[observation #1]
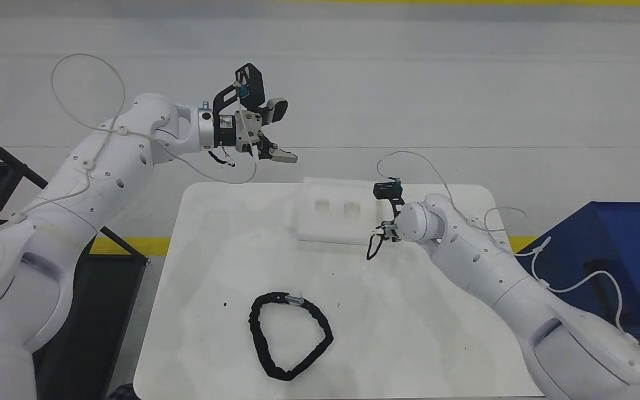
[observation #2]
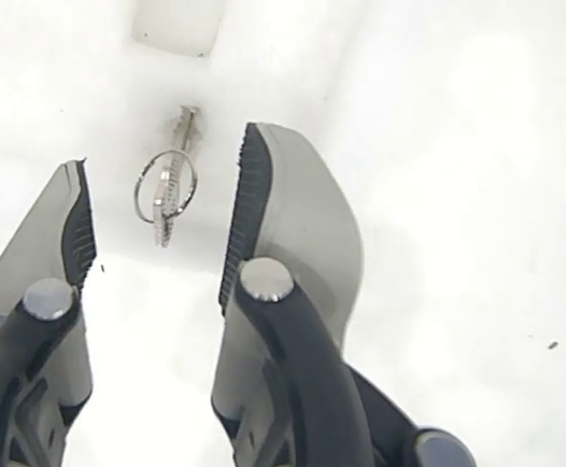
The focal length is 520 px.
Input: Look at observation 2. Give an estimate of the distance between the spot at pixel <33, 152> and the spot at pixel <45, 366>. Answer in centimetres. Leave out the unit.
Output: 12.0
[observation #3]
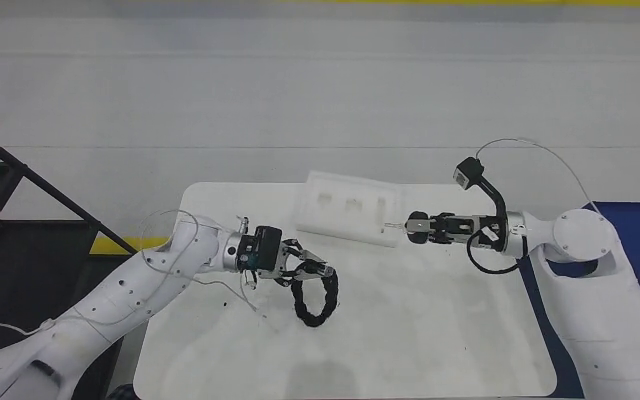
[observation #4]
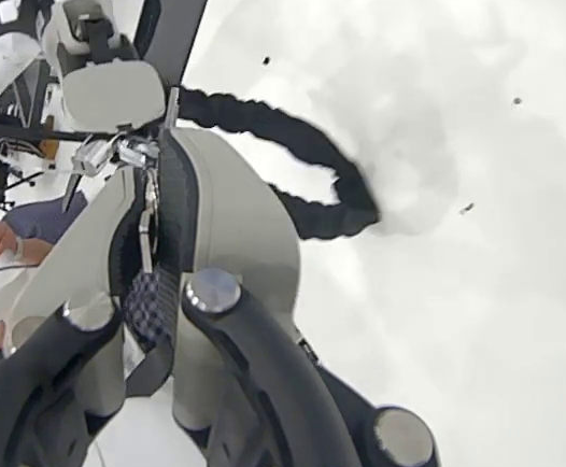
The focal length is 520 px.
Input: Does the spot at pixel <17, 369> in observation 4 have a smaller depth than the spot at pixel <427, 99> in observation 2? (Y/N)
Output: Y
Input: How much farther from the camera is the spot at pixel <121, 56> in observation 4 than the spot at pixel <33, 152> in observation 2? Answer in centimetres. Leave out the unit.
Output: 11.9
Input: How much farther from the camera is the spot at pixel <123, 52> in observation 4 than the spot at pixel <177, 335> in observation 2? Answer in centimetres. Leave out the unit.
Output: 7.7
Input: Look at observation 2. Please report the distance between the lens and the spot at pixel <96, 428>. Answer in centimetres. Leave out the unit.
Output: 23.7
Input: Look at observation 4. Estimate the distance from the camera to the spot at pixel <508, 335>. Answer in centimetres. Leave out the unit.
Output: 40.6
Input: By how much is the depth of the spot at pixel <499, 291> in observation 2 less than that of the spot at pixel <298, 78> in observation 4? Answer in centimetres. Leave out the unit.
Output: 35.4
